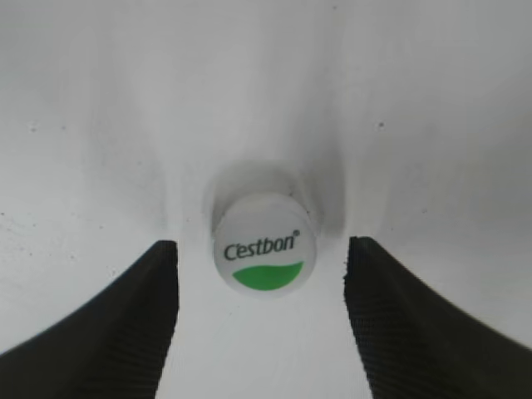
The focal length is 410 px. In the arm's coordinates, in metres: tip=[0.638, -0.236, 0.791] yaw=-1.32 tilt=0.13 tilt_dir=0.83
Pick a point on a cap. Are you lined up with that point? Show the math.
Cap: pixel (263, 243)
Spot straight below the gripper: (263, 269)
Offset right in the image ~ 0.000 m
Offset up in the image ~ 0.009 m
Image right, in the arm's axes = (cos(yaw), sin(yaw)) = (cos(-1.32), sin(-1.32)) = (0.248, -0.969)
Image up, in the arm's axes = (-sin(yaw), cos(yaw)) = (0.969, 0.248)
Move = offset right * image right + offset up * image up = 0.000 * (0.248, -0.969) + 0.009 * (0.969, 0.248) = (0.009, 0.002) m
Target = tip + move = (0.638, -0.236) + (0.009, 0.002) = (0.647, -0.234) m
Length of the move = sqrt(0.009**2 + 0.002**2) = 0.009 m
Lined up (within 0.02 m)? 0.009 < 0.02, so yes
